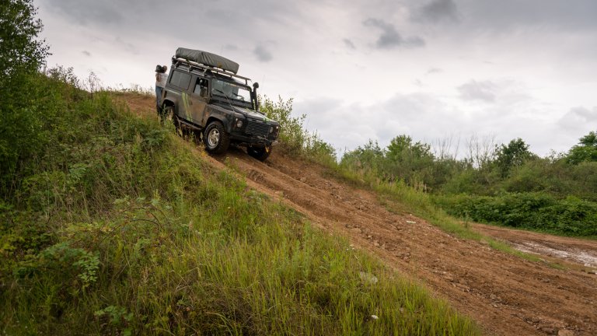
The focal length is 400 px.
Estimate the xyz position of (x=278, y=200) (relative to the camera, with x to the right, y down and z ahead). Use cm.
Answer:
(-38, 61, 759)

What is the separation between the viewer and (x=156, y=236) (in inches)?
198

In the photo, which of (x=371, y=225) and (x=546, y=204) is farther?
(x=546, y=204)

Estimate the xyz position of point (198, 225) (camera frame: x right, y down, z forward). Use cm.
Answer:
(-142, 81, 567)

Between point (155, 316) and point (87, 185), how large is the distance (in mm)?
3790

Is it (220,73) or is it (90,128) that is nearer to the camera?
(90,128)

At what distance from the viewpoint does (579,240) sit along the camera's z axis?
12.2m

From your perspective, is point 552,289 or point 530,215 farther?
point 530,215

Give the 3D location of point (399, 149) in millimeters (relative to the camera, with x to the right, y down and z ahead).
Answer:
(9064, -1632, 35688)

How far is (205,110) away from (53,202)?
5.32 metres

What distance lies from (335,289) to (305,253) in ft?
2.14

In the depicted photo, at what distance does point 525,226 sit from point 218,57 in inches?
477

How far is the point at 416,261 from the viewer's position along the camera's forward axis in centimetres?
646

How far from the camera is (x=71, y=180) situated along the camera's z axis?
6719 millimetres

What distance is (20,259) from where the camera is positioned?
476cm

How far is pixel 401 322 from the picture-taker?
3.85 metres

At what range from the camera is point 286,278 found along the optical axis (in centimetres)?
424

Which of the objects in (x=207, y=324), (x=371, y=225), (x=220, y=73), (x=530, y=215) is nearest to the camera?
(x=207, y=324)

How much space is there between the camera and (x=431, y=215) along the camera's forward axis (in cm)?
1081

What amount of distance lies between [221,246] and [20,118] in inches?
170

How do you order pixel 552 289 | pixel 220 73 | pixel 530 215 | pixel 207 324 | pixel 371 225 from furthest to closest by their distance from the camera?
pixel 530 215 > pixel 220 73 > pixel 371 225 > pixel 552 289 > pixel 207 324

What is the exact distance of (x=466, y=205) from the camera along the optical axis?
1634 centimetres

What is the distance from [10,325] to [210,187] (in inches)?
137
